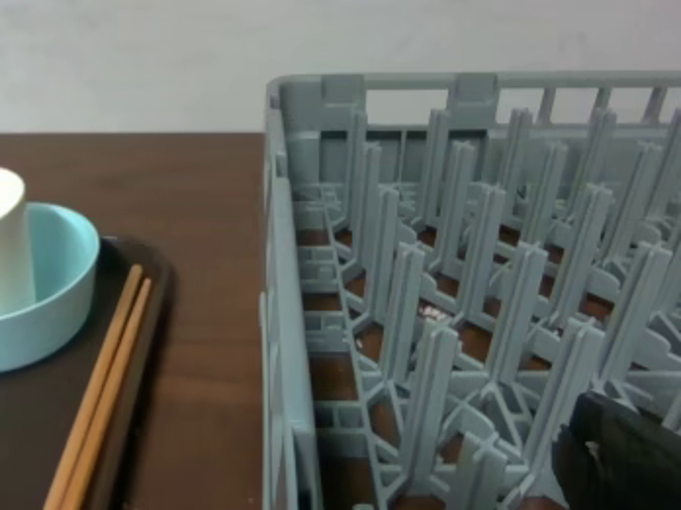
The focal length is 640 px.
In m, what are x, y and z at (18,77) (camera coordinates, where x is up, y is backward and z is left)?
(0.170, -0.557, 0.306)

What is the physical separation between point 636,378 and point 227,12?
42.2 centimetres

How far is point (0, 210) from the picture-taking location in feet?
1.024

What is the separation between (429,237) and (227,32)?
0.870 ft

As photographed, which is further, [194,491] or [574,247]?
[574,247]

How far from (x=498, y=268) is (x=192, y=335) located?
0.628 ft

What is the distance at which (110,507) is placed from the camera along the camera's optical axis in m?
0.266

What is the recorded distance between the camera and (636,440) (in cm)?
8.5

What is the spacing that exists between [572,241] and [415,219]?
0.394ft

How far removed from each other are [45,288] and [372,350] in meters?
0.193

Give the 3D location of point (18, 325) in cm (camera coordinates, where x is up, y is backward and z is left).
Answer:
(-3.6, -30.2, 16.3)

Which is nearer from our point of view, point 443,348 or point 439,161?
point 443,348

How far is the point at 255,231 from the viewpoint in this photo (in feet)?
1.508

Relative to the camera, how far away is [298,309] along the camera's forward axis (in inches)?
8.97

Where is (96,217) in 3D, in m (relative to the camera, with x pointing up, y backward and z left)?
(0.028, -0.460, 0.185)

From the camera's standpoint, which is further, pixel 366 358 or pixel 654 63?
pixel 654 63

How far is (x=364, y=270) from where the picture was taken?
16.35 inches

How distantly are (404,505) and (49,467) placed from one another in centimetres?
15.6

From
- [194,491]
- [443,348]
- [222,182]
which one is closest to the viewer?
[443,348]

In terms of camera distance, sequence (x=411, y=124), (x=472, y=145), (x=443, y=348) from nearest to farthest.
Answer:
1. (x=443, y=348)
2. (x=472, y=145)
3. (x=411, y=124)

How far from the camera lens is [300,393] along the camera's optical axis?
0.194 meters

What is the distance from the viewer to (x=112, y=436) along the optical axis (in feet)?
0.952

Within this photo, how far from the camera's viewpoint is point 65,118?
23.00 inches
